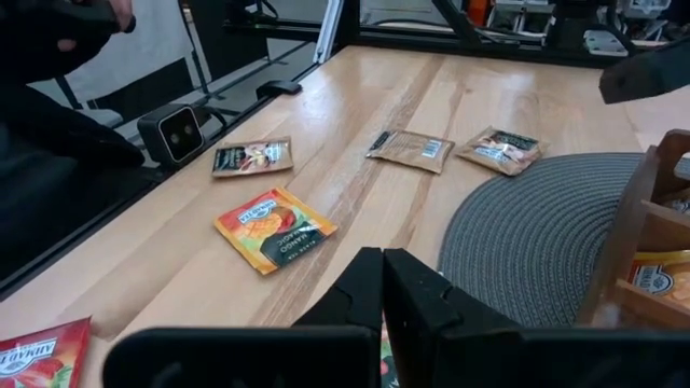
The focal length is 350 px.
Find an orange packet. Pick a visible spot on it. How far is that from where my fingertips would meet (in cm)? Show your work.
Where the fingertips would meet: at (380, 254), depth ≈ 10.9 cm
Orange packet: at (274, 229), depth ≈ 26.5 cm
Forward = object depth - fingertip depth = 26.5 - 10.9 = 15.6 cm
Right of the fingertips ≈ -6.5 cm
Down from the fingertips ≈ 0.7 cm
Straight-line distance = sqrt(forward^2 + right^2 + down^2) = sqrt(15.6^2 + (-6.5)^2 + 0.7^2) = 16.9 cm
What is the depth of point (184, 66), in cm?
232.5
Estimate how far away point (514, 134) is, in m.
0.377
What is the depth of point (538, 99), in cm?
44.5
